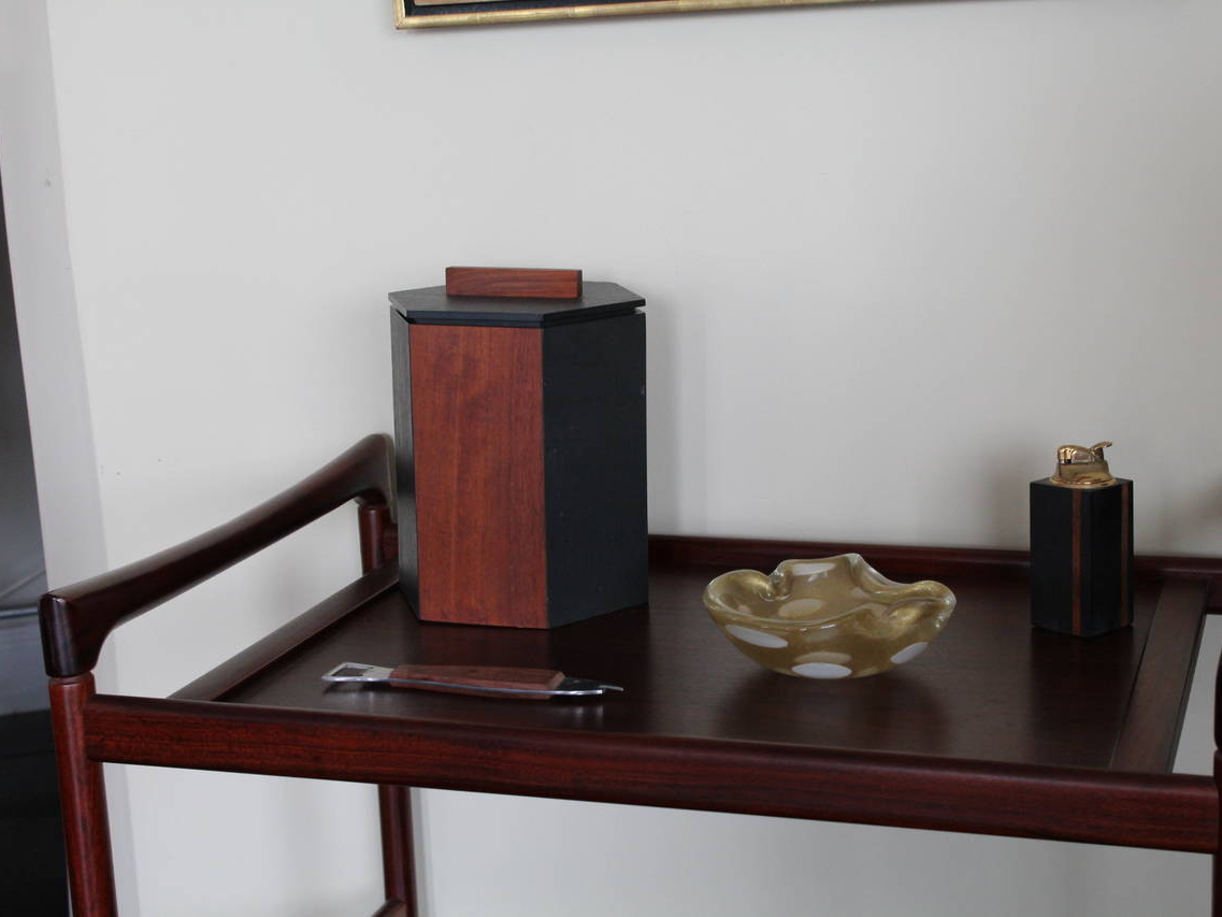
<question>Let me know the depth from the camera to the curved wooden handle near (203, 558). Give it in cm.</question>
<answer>143.8 cm</answer>
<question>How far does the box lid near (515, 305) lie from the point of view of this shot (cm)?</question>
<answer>149.3 cm</answer>
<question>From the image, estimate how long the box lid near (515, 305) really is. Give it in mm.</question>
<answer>177 mm</answer>
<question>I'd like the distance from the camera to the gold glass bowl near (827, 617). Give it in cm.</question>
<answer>139.3 cm</answer>
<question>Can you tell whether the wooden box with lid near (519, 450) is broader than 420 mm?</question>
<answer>No</answer>
